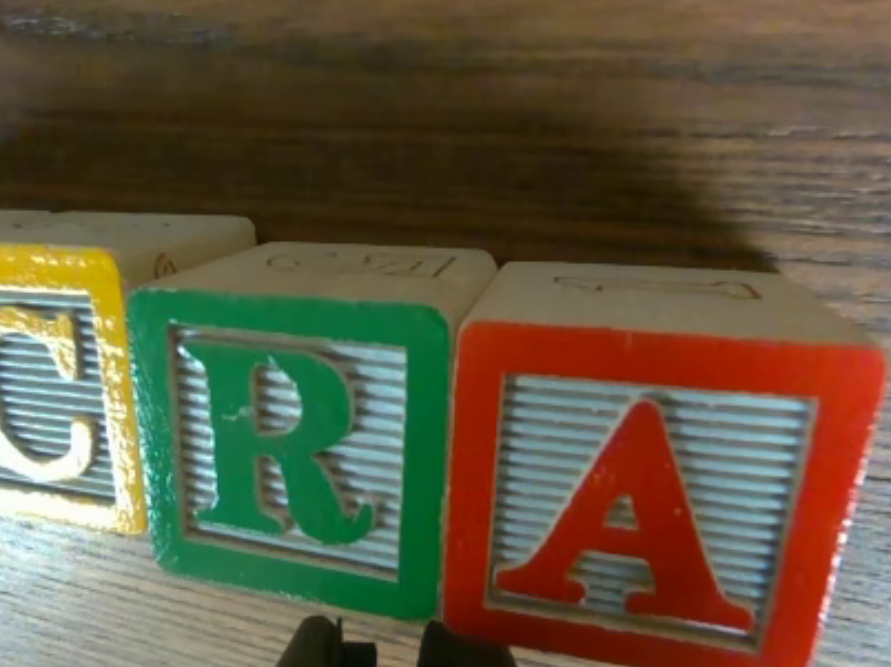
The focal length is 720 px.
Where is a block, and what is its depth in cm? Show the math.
Pixel: (668, 393)
Edge pixels: (455, 424), (851, 498)
Span in pixels = √((851 − 455)² + (498 − 424)²) = 403 px
Real span ≈ 3.0 cm
Distance = focal length × real span ÷ span in pixels = 720 × 3.0 ÷ 403 = 5.4 cm
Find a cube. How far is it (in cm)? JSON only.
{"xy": [7, 293], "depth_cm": 7.1}
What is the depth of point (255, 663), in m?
0.117
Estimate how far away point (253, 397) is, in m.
0.066
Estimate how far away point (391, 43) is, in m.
0.081
